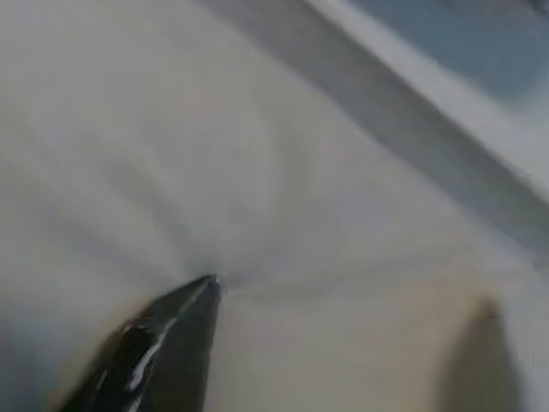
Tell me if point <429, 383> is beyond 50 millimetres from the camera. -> yes
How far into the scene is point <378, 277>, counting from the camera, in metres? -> 0.12
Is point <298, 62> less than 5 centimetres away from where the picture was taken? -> no
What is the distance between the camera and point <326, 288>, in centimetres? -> 12
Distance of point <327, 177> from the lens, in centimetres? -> 12
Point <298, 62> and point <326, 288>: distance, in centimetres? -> 5
